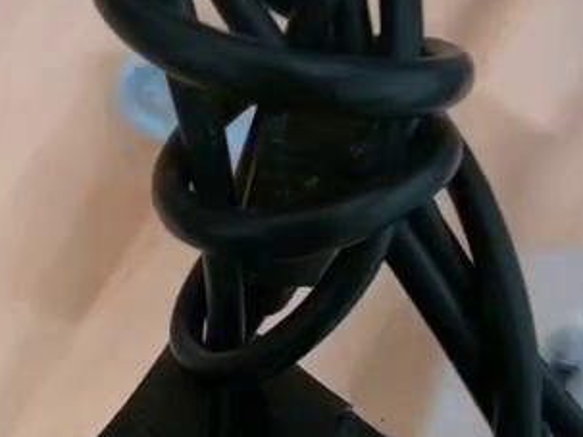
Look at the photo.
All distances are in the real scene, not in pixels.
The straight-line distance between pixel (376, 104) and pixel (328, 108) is 6 mm.
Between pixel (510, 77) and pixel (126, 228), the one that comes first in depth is pixel (126, 228).
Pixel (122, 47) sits 228 mm from the camera.
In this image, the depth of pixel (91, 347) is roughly 230 mm.
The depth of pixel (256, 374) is 85 mm.
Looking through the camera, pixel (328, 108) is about 74 mm away.
